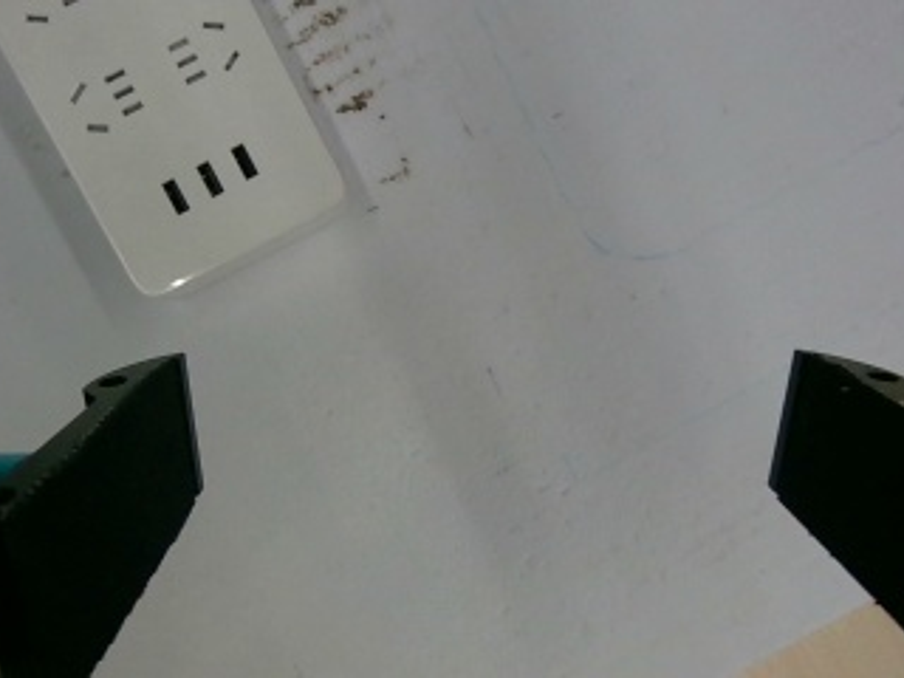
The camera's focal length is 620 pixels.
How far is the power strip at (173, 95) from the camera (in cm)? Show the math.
Physical span ≈ 8.4 cm
Edge pixels: (65, 156), (269, 42)
Span in the image = √((269 - 65)² + (156 - 42)²) = 234 px
Distance from the camera = focal length × physical span / span in the image = 620 × 8.4 / 234 = 22.3 cm
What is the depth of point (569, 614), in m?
0.274
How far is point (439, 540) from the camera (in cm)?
26.8
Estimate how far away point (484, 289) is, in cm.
26.2
